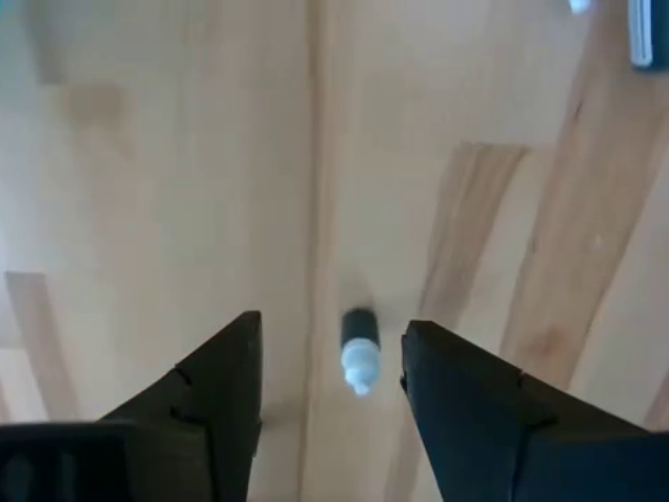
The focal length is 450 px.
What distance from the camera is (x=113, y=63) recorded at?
181 mm

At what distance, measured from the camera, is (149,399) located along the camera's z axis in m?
0.06

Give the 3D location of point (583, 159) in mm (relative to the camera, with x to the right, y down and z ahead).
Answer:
(103, -38, 198)

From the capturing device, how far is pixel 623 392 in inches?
9.98

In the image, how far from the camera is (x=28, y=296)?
23.3cm

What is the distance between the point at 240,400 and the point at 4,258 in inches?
8.51

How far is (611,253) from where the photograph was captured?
8.53 inches

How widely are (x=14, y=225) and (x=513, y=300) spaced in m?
0.25

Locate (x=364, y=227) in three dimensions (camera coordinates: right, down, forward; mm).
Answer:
(13, -11, 213)

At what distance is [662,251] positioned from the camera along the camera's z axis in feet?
0.71

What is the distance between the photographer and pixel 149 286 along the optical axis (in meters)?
0.23

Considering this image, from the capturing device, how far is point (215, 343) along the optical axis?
0.273 ft

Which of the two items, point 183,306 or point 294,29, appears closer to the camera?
point 294,29

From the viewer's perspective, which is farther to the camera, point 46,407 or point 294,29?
point 46,407

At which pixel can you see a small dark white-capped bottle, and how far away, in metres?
(358, 347), 0.208 metres

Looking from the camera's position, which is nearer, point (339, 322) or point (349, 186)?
point (349, 186)

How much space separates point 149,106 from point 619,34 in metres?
0.19

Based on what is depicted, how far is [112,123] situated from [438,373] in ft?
0.58
